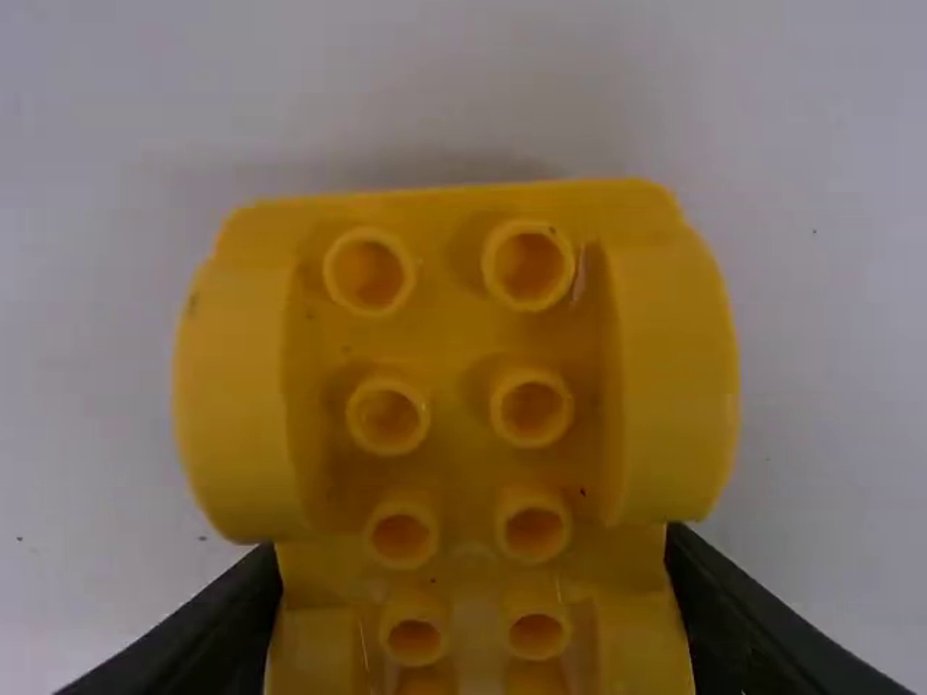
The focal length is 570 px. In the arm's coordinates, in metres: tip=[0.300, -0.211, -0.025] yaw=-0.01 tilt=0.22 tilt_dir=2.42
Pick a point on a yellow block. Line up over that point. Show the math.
Yellow block: pixel (455, 332)
Where the gripper would land: (478, 558)
Offset right in the image ≈ 0.001 m
Offset up in the image ≈ 0.044 m
Image right, in the arm's axes = (cos(yaw), sin(yaw)) = (cos(-0.01), sin(-0.01)) = (1.000, -0.010)
Image up, in the arm's axes = (-sin(yaw), cos(yaw)) = (0.010, 1.000)
Move = offset right * image right + offset up * image up = 0.001 * (1.000, -0.010) + 0.044 * (0.010, 1.000) = (0.001, 0.044) m
New position = tip + move = (0.300, -0.211) + (0.001, 0.044) = (0.301, -0.167) m
Length of the move = sqrt(0.001^2 + 0.044^2) = 0.044 m
Lined up to begin with (within 0.02 m)? 0.044 >= 0.02, so no
